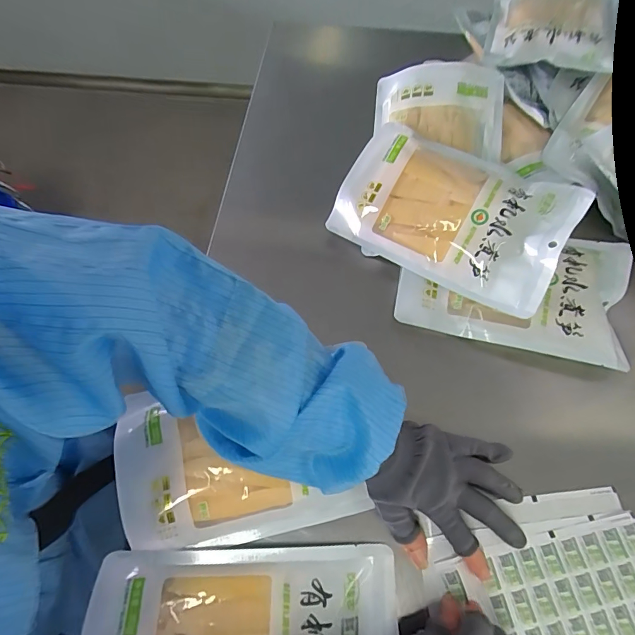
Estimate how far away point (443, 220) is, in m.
0.438
